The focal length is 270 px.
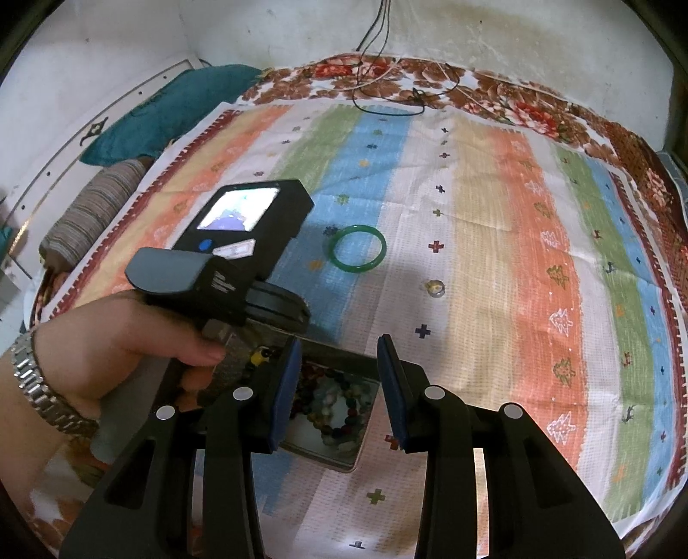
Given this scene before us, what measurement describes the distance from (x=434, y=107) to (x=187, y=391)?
76.1 cm

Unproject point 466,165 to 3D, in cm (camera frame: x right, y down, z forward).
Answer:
(22.3, -20.9, 41.0)

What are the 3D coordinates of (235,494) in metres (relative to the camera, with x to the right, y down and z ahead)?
(-0.024, 0.048, 0.041)

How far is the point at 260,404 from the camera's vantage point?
76mm

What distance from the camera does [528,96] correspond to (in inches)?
20.50

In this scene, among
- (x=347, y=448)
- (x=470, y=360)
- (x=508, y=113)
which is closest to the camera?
(x=347, y=448)

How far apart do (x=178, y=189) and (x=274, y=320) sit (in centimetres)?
51.6

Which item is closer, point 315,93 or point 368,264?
point 368,264

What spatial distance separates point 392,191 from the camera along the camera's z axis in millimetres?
383

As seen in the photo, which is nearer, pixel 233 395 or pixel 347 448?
pixel 233 395

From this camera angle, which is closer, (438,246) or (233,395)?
(233,395)

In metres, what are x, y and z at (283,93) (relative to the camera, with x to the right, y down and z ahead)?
(-0.196, -0.610, 0.688)

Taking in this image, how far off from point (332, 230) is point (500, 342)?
0.840 ft

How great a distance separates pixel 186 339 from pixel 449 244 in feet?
1.01

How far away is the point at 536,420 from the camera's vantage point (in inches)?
7.56

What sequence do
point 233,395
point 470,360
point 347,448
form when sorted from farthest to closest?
point 470,360 → point 347,448 → point 233,395

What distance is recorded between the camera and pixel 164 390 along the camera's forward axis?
10.8cm

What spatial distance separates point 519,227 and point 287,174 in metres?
0.40

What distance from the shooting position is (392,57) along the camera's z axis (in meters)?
0.66

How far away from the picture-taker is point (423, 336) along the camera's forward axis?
262 mm

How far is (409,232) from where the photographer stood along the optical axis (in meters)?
0.34

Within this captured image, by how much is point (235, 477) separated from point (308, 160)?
0.49m

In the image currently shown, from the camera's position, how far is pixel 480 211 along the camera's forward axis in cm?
34.7
